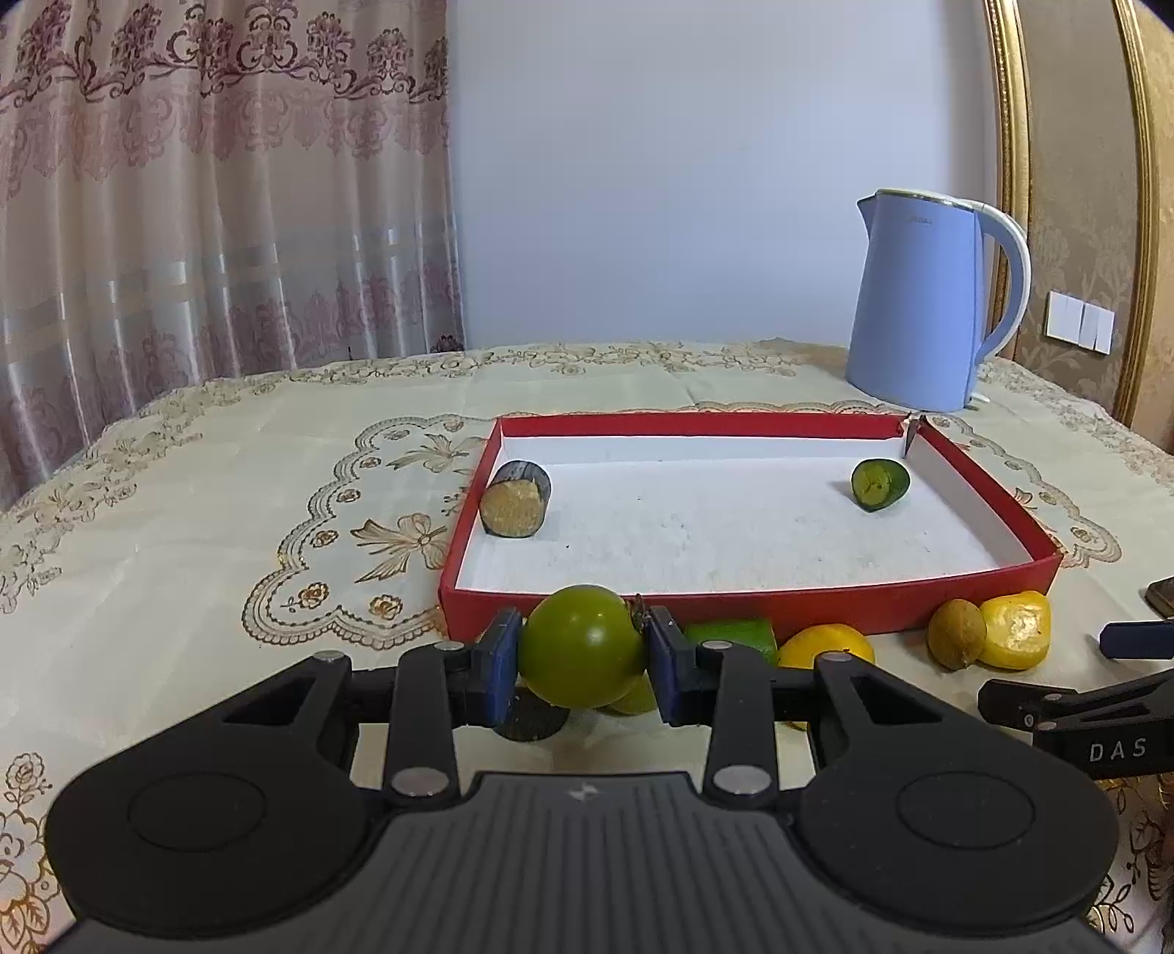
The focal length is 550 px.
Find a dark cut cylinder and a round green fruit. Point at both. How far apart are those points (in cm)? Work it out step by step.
Dark cut cylinder: pixel (515, 498), depth ≈ 28.0 cm
Round green fruit: pixel (580, 650), depth ≈ 12.3 cm
Difference across the image ≈ 4.7 cm
Depth difference = 28.0 - 12.3 = 15.7 cm
Distance = sqrt(difference across the image^2 + depth difference^2) = sqrt(4.7^2 + 15.7^2) = 16.4 cm
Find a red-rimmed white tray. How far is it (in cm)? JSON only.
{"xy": [706, 514], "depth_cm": 31.1}
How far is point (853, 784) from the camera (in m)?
0.056
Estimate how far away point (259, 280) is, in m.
0.813
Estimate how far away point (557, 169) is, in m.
1.097
